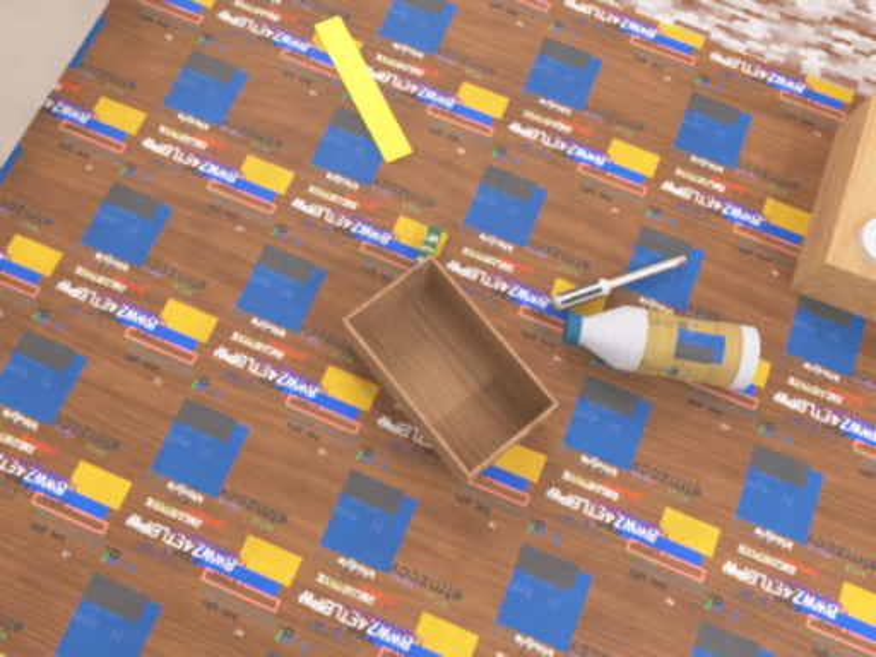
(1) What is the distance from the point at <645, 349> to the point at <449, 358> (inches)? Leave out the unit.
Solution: 7.3
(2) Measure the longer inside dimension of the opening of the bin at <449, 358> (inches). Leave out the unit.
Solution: 6.7
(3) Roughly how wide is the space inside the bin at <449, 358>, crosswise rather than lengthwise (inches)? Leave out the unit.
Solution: 3.7
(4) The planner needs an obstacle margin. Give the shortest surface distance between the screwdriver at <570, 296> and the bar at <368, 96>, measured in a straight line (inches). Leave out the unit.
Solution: 8.3
